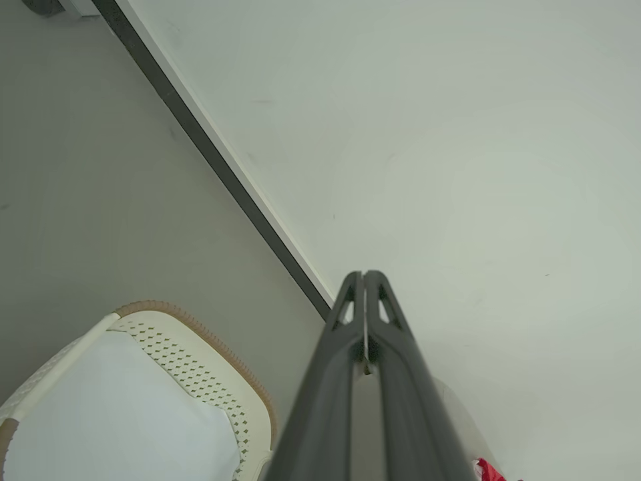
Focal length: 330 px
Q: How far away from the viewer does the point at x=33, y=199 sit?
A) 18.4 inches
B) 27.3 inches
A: A)
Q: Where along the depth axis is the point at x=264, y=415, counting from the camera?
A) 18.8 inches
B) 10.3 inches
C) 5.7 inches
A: A)
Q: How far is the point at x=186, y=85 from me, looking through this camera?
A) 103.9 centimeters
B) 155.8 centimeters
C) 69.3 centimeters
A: C)
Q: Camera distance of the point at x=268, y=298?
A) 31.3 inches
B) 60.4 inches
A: A)
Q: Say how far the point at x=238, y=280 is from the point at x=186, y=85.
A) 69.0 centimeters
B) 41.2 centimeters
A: B)
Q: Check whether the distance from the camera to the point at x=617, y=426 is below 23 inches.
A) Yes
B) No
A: B)
